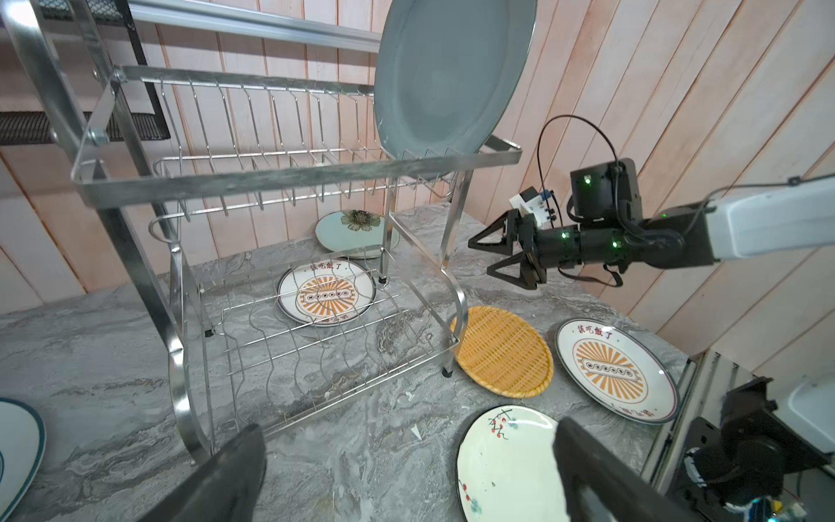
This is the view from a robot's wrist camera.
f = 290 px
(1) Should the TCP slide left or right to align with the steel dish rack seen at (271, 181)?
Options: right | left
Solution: left
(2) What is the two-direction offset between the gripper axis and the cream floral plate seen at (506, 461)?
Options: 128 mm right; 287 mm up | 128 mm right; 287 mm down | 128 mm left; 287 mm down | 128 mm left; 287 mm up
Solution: 128 mm right; 287 mm down
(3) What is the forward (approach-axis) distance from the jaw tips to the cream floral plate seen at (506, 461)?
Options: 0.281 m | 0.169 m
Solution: 0.169 m
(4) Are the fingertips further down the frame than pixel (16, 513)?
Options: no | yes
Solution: no
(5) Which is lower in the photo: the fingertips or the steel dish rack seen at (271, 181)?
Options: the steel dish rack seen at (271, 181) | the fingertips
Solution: the fingertips
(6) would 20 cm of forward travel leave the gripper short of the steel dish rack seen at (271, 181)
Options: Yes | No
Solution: No
